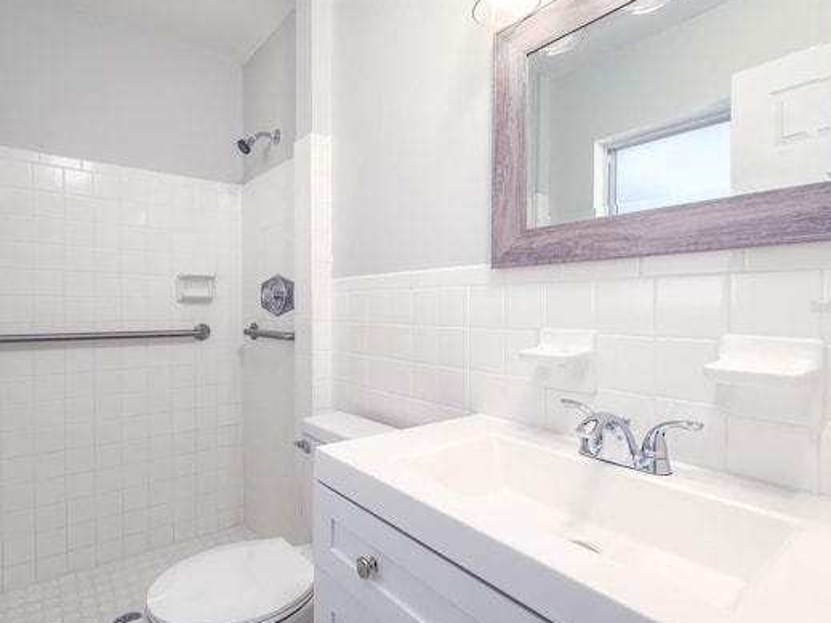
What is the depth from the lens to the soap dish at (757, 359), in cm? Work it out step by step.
Edge pixels: (706, 364), (823, 368)
Physical size across the view ≈ 16.7 cm
Size in pixels = √((823 - 706)² + (368 - 364)²) = 117 px
Focal length ≈ 430 px
Distance = focal length × physical size / size in pixels = 430 × 16.7 / 117 = 61.4 cm
